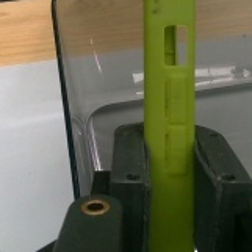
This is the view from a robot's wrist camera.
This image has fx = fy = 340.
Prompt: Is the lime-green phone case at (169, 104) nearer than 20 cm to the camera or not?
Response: yes

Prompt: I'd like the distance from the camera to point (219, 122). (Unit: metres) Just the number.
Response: 0.224

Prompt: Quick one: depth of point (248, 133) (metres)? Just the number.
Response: 0.219

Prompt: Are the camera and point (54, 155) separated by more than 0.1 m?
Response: yes

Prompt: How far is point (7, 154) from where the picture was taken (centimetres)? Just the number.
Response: 21.2

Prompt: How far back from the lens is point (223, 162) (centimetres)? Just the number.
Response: 8.5

